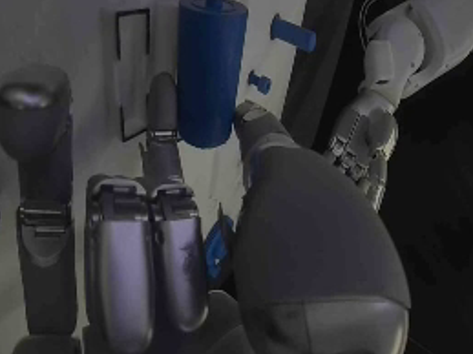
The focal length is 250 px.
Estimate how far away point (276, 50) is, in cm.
24.9
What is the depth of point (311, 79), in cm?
43.1
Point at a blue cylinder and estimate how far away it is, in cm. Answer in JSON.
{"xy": [212, 30], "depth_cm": 10.9}
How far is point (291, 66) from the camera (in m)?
0.311
